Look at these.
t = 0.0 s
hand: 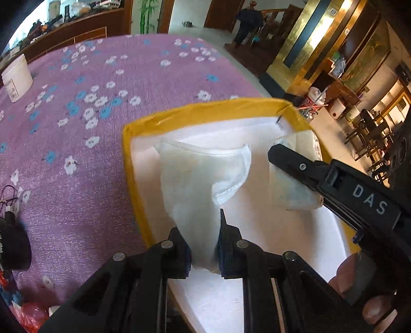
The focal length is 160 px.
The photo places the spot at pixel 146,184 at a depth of 0.15 m.
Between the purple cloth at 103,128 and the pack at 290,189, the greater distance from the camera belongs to the purple cloth.
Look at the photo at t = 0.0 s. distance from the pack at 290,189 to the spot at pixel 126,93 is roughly 0.26 m
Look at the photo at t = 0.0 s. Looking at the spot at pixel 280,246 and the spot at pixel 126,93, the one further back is the spot at pixel 126,93.
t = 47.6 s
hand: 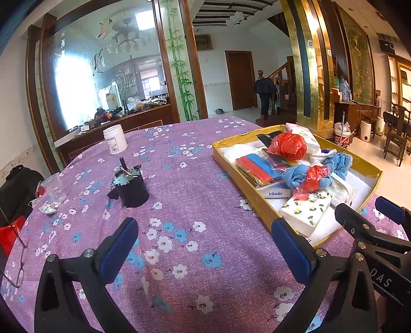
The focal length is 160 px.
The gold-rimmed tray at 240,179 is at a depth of 0.25 m.
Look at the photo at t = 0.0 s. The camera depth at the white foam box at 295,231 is 0.16 m.
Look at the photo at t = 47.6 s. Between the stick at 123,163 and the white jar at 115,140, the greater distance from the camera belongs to the white jar.
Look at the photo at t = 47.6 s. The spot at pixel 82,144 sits 1.09 m from the camera.
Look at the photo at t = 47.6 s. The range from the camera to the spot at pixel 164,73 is 1.09 m.
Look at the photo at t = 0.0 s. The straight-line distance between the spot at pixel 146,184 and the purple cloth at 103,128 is 0.10 m.
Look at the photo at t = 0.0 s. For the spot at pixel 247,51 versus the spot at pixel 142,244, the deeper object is the spot at pixel 247,51.
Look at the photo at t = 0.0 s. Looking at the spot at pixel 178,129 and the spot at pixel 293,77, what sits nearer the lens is the spot at pixel 178,129.
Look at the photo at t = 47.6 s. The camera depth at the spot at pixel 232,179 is 0.31 m.
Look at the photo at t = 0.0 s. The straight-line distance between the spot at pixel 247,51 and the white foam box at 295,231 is 3.11 m.
